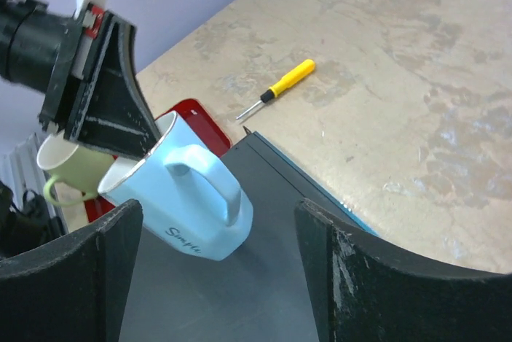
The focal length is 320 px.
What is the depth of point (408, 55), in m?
0.438
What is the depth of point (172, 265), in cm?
34.5
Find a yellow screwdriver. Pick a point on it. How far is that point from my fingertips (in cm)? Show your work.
Where the fingertips would meet: at (218, 204), depth: about 15.0 cm
Yellow screwdriver: at (304, 68), depth: about 47.7 cm
Ahead = object depth - fingertip depth = 47.7 - 15.0 = 32.7 cm
Right of the fingertips: about 12.7 cm
Down from the fingertips: about -17.1 cm
Total distance = sqrt(ahead^2 + right^2 + down^2) = sqrt(32.7^2 + 12.7^2 + (-17.1)^2) = 39.0 cm
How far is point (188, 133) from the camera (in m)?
0.231
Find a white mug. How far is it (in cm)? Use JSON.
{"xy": [184, 187], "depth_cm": 22.0}
